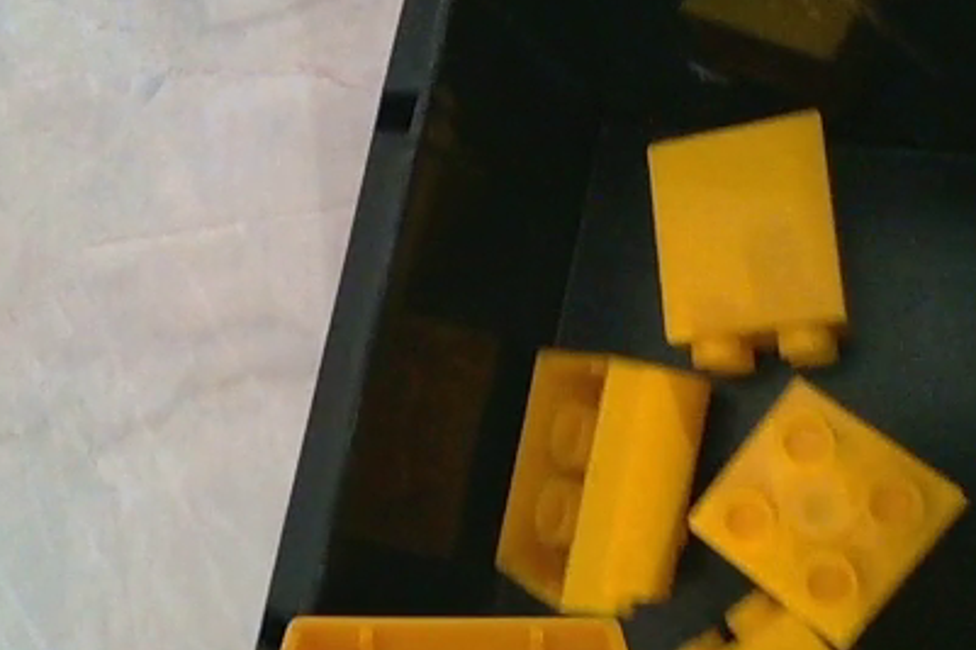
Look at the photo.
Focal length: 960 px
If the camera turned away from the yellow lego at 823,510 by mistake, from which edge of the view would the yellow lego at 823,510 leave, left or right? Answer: Right.
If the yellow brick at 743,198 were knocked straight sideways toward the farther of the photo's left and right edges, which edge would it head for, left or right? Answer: Left.
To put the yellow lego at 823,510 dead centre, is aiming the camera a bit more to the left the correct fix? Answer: No.
